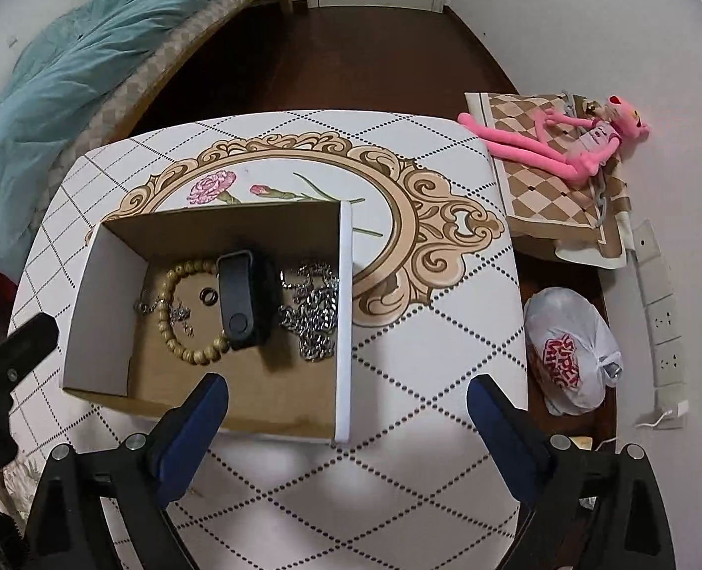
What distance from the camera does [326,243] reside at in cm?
19.6

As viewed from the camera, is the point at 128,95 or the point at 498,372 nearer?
the point at 498,372

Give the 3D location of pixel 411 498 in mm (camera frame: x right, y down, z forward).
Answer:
(40, 139, 162)

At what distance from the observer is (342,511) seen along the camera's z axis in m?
0.160

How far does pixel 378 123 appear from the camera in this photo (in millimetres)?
284

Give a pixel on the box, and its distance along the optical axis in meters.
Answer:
[344,302], 0.137 meters

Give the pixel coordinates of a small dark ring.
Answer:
(209, 295)

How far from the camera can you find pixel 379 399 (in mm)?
189

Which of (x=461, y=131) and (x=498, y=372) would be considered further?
(x=461, y=131)

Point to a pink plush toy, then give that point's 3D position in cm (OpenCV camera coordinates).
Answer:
(562, 148), at (54.0, -35.1, 58.6)

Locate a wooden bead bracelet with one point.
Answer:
[175, 302]

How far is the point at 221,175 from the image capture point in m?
0.261

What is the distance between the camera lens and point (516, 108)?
2.033ft

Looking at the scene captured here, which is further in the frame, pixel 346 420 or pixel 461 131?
pixel 461 131

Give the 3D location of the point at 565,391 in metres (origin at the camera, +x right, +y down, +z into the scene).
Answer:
(0.418, 0.203, 0.463)

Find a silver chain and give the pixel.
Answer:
[317,307]

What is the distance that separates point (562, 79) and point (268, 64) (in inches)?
47.60

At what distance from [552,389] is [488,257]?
1.560 feet

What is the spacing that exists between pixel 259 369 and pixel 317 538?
12.6cm

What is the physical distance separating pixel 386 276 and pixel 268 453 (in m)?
0.149

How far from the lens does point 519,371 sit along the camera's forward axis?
192 mm

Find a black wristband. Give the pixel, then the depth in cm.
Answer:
(238,292), 16.0 cm

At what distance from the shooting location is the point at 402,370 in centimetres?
19.5
